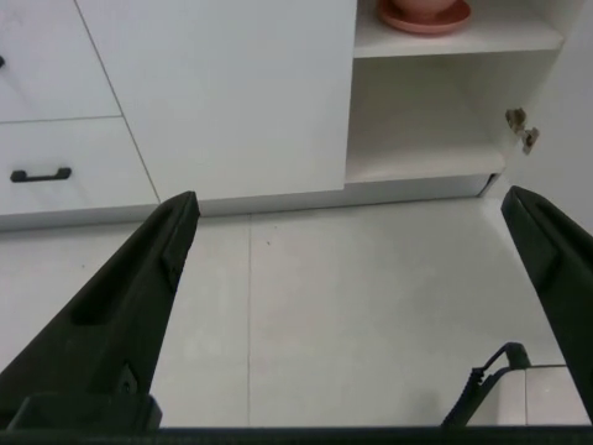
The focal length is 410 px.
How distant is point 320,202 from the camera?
910mm

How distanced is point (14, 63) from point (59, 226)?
40.3 centimetres

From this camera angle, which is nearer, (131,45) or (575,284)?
(575,284)

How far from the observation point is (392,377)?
2.223 feet

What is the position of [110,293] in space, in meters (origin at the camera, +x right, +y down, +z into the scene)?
(-0.040, 0.016, 0.092)

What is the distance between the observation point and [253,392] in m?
0.674

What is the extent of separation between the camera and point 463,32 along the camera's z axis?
66.5 centimetres

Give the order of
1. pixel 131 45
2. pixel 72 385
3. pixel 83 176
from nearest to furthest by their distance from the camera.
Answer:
pixel 72 385
pixel 131 45
pixel 83 176

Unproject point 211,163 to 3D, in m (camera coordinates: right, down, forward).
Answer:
(-0.150, -0.104, 0.751)

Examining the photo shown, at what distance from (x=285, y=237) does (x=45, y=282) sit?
1.560 ft

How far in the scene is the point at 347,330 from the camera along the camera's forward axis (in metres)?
0.734

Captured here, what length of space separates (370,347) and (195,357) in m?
0.303

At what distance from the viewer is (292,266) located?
82.7 cm

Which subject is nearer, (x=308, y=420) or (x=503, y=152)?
(x=308, y=420)

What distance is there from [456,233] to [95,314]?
0.873 metres

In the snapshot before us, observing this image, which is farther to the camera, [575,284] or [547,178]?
[547,178]

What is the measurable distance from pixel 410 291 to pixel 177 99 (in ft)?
1.762

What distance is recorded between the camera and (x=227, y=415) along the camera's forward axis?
65.1 cm

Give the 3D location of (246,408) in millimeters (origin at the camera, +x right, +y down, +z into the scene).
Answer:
(-78, 299, 657)

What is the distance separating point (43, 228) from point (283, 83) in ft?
2.060

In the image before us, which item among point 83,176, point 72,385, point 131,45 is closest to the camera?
point 72,385

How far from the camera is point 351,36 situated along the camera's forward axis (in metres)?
0.595

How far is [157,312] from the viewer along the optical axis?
0.339 ft
